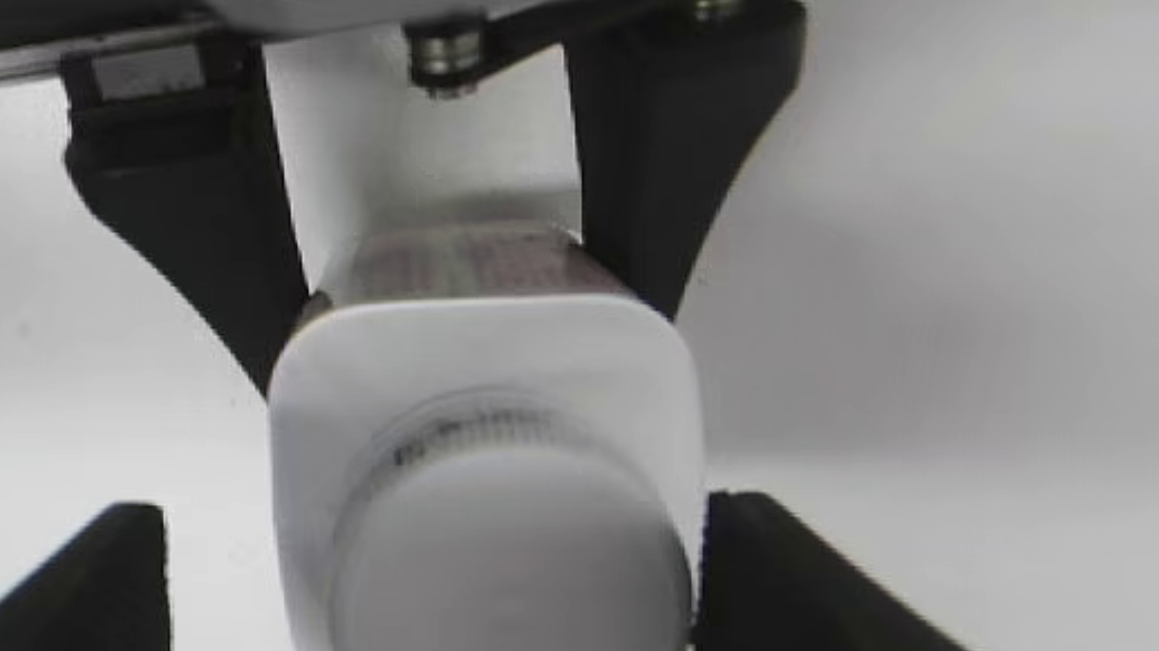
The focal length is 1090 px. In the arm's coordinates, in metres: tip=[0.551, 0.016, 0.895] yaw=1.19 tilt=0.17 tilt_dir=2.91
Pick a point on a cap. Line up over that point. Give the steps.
Cap: at (509, 636)
Spot straight below the gripper: (437, 583)
Gap right in the image ≈ 0.007 m
Gap up in the image ≈ 0.001 m
Image right, in the arm's axes = (cos(yaw), sin(yaw)) = (cos(1.19), sin(1.19)) = (0.372, 0.928)
Image up, in the arm's axes = (-sin(yaw), cos(yaw)) = (-0.928, 0.372)
Move = gap right × image right + gap up × image up = 0.007 × (0.372, 0.928) + 0.001 × (-0.928, 0.372) = (0.002, 0.007) m
Goal = tip + move = (0.551, 0.016) + (0.002, 0.007) = (0.553, 0.023) m
Distance to move = √(0.002² + 0.007²) = 0.007 m
Lined up already (within 0.02 m)? 0.007 < 0.02, so yes
